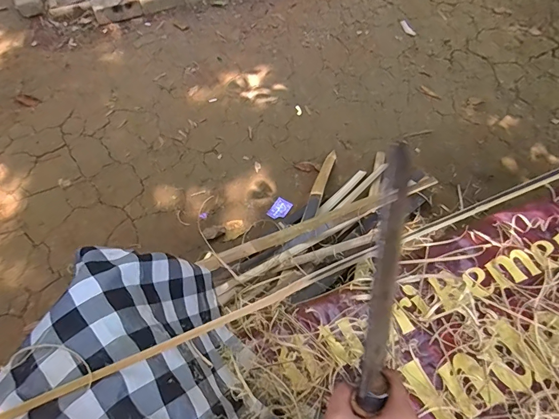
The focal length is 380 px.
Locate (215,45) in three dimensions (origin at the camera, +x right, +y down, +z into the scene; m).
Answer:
(-0.285, -0.734, 1.688)

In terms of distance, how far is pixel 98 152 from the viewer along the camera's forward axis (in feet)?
4.573

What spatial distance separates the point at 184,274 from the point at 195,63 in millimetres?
1315

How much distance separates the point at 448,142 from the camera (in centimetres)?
139.2

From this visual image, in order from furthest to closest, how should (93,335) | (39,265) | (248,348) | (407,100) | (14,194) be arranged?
1. (407,100)
2. (14,194)
3. (39,265)
4. (248,348)
5. (93,335)

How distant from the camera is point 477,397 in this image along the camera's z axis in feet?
1.822

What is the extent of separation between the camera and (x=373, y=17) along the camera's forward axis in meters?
1.746

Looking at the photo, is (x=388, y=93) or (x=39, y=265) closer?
(x=39, y=265)

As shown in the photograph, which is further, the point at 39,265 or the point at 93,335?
the point at 39,265

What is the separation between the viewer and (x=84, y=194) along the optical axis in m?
1.301

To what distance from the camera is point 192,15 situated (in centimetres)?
177.2

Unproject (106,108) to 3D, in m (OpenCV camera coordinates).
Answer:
(-0.681, -0.399, 1.487)

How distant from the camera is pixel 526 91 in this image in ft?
5.026

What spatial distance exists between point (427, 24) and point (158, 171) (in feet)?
4.535

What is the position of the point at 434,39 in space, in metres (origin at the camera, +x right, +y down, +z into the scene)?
(0.697, -0.761, 1.688)

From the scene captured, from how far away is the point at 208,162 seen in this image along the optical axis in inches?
53.89

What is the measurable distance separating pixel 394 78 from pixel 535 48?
0.682 metres

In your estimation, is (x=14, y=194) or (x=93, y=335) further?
(x=14, y=194)

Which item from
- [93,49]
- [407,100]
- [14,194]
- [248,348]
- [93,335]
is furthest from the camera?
[93,49]

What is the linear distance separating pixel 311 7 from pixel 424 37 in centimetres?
54.7

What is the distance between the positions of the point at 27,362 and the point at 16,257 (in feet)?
3.174

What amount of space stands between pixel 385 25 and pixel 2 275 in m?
1.776

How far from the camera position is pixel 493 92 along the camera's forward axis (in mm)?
1534
